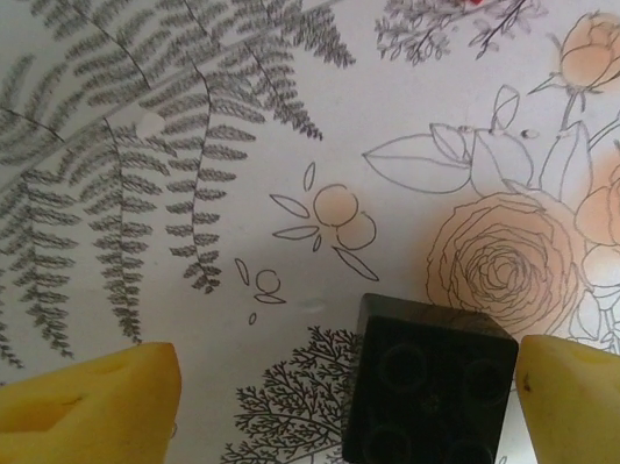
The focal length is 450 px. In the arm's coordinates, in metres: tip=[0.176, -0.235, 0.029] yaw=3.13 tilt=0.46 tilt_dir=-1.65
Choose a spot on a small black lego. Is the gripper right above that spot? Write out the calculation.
Small black lego: pixel (432, 375)
Going straight down, the gripper lands at: (347, 361)
Error right in the image ≈ 0.017 m
Error up in the image ≈ -0.002 m
Image right, in the arm's axes = (cos(yaw), sin(yaw)) = (cos(3.13), sin(3.13)) = (-1.000, 0.012)
Image up, in the arm's axes = (-sin(yaw), cos(yaw)) = (-0.012, -1.000)
Move = error right * image right + error up * image up = 0.017 * (-1.000, 0.012) + (-0.002) * (-0.012, -1.000) = (-0.017, 0.002) m
Target = tip + move = (0.176, -0.235) + (-0.017, 0.002) = (0.159, -0.233) m
Distance to move = sqrt((-0.017)^2 + 0.002^2) = 0.017 m
Lined up (within 0.02 m)? 0.017 < 0.02, so yes
